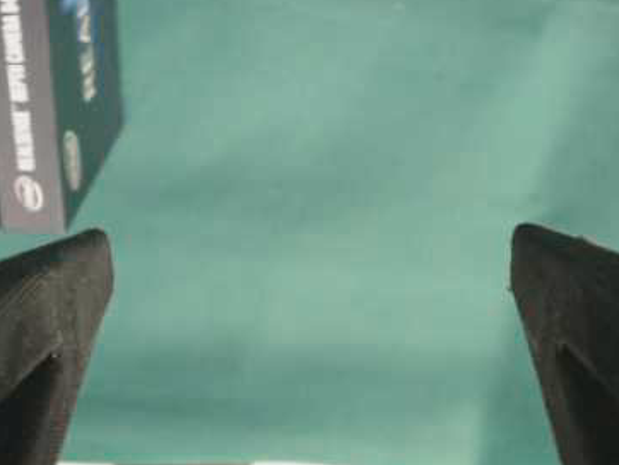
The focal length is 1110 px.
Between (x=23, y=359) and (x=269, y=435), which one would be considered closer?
(x=23, y=359)

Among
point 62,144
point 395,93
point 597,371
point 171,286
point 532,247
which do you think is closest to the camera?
point 597,371

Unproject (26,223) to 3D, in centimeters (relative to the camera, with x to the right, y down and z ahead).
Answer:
(-8.8, -0.3, 34.7)

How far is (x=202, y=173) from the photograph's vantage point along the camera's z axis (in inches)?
17.62

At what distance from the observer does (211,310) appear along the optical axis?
475mm

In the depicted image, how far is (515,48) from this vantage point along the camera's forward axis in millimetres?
418

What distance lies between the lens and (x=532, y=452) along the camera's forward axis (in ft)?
1.630

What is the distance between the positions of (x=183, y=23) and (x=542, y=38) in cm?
13.6

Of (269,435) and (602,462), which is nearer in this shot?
(602,462)

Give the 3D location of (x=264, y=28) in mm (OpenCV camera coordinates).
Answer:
(-17, -77, 420)

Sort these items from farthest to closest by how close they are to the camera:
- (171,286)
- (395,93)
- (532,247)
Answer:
(171,286), (395,93), (532,247)

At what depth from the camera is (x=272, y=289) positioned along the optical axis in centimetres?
46.9

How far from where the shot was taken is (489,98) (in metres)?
0.426

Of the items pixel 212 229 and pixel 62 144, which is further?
pixel 212 229

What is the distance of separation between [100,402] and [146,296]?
6.1 centimetres

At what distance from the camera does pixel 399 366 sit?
0.482 meters

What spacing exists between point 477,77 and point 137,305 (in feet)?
0.569

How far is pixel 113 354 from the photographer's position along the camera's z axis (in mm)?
489

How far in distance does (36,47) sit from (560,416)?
0.227 meters

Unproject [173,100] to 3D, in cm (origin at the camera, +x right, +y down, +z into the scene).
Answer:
(-5.3, -5.2, 43.5)

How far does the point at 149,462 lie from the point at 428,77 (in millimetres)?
222

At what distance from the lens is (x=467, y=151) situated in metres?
0.436

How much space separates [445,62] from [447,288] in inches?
3.84
